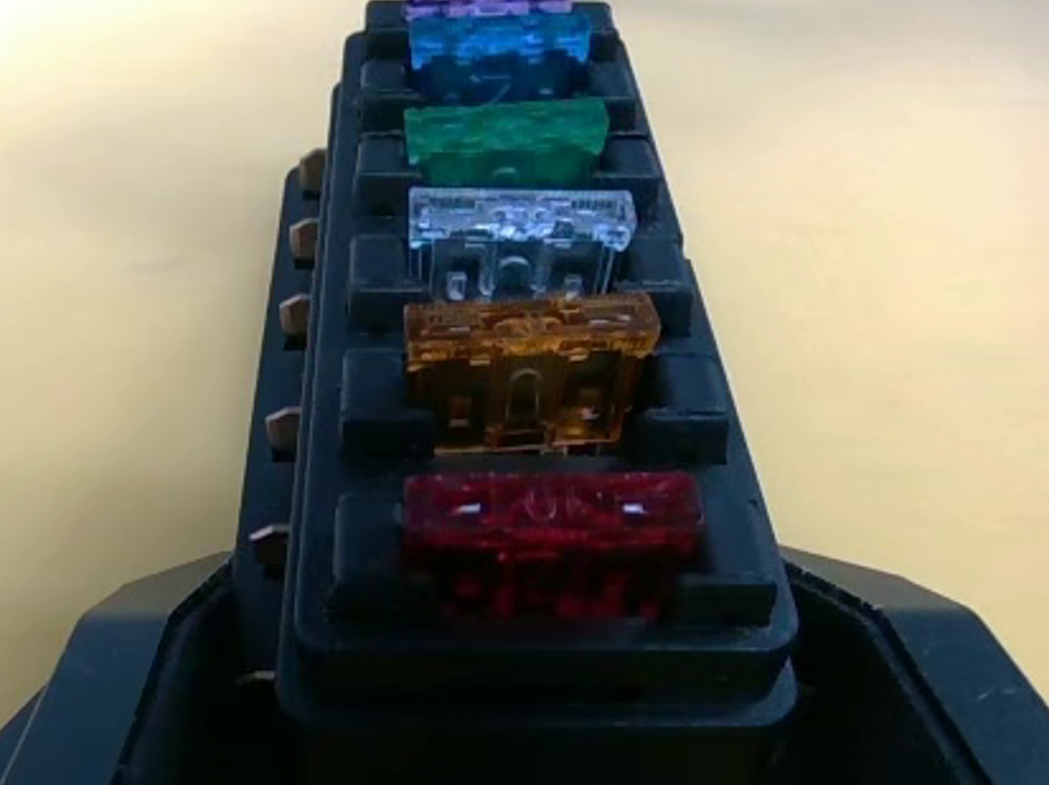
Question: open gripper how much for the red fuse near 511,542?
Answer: roughly 1.0 cm

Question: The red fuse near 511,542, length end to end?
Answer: It's about 2.0 cm long.

